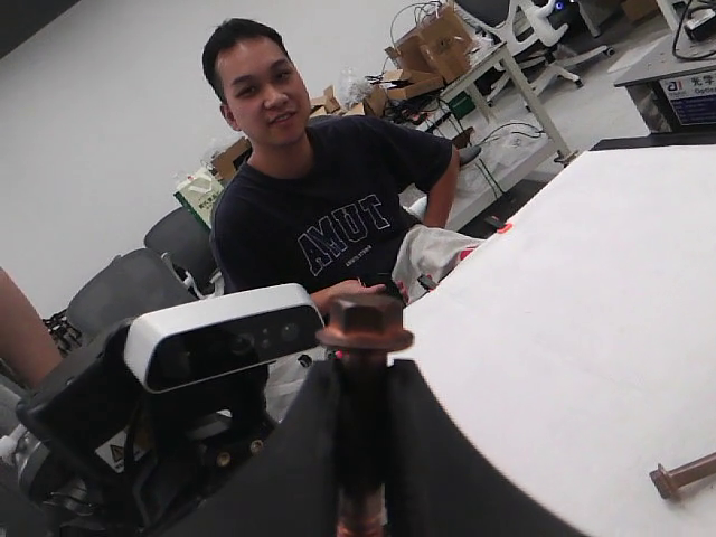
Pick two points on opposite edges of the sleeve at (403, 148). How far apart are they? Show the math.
True span ≈ 11.9 cm
Opposite edges: (395, 178), (410, 128)
Span in the image = √((410 - 395)² + (178 - 128)²) = 52 px
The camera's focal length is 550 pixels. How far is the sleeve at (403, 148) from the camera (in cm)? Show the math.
Depth = focal length · true span / span in the image = 550 · 11.9 / 52 = 125.9 cm
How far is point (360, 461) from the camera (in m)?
0.101
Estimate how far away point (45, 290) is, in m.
3.505
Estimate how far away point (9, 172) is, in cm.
338.7
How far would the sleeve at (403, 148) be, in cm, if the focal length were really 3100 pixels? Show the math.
Depth = focal length · true span / span in the image = 3100 · 11.9 / 52 = 709.4 cm
